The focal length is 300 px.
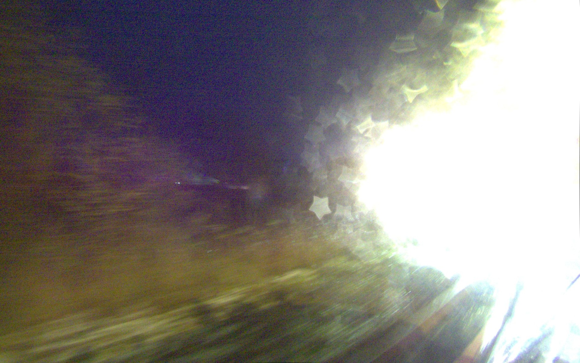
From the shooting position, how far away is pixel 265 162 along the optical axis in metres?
28.1

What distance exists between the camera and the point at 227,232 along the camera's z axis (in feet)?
98.8

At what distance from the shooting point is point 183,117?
447 inches

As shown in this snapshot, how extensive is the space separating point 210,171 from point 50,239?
42815 millimetres

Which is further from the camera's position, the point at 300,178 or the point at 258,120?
the point at 258,120

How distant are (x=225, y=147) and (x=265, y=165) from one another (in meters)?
23.0

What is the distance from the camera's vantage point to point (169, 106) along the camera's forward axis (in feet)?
36.4

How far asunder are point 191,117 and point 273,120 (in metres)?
51.7

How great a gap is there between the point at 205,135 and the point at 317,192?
33825 millimetres

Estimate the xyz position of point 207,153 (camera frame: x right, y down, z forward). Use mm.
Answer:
(-13808, -4128, 52767)

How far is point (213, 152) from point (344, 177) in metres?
32.9

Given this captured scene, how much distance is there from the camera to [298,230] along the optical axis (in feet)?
83.4

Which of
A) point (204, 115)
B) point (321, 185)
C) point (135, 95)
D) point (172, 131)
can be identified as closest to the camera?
point (135, 95)

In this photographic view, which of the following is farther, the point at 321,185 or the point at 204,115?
the point at 204,115

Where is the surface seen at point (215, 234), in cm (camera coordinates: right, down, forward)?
(-676, 524, 2878)

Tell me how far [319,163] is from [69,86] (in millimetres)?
19876

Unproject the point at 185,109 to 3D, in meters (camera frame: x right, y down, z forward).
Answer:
(-3.86, -2.52, 11.50)

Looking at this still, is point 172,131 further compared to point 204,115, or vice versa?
point 204,115

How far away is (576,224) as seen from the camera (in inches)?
395

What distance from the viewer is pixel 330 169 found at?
945 inches

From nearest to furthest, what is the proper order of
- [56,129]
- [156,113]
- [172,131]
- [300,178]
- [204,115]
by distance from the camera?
[56,129], [156,113], [172,131], [300,178], [204,115]

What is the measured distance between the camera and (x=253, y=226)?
27.6 m

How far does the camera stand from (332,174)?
23.5 m
